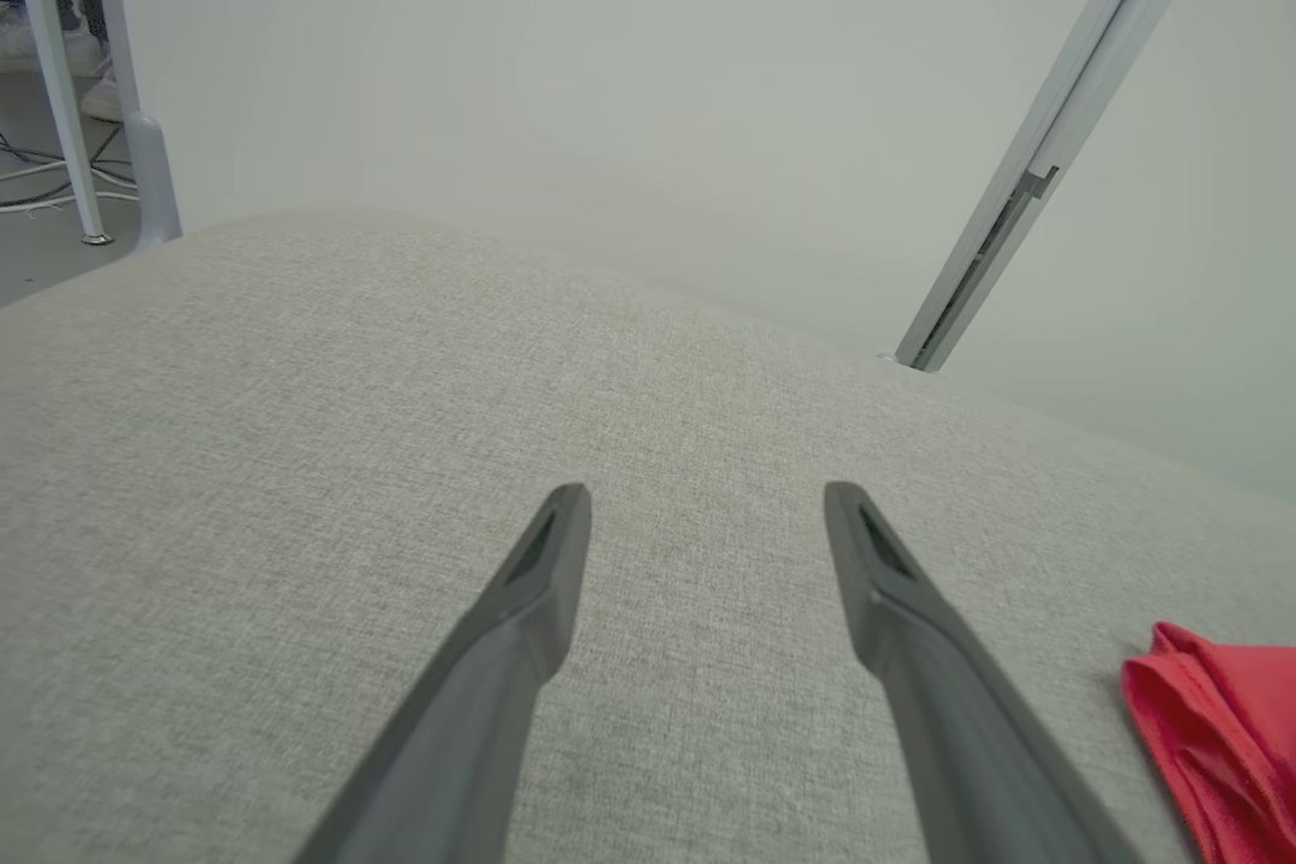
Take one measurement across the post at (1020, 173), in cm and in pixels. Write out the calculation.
Actual span ~ 6.8 cm
Edges: (1001, 162), (1051, 192)
Apparent span = sqrt((1051 - 1001)**2 + (192 - 162)**2) = 58 px
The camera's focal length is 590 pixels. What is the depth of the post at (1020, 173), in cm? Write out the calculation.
Distance from the camera = focal length * actual span / apparent span = 590 * 6.8 / 58 = 69.2 cm
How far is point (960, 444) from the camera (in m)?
0.339
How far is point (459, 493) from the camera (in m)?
0.198
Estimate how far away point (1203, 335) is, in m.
0.735
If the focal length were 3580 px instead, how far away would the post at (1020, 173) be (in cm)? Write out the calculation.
Distance from the camera = focal length * actual span / apparent span = 3580 * 6.8 / 58 = 419.7 cm
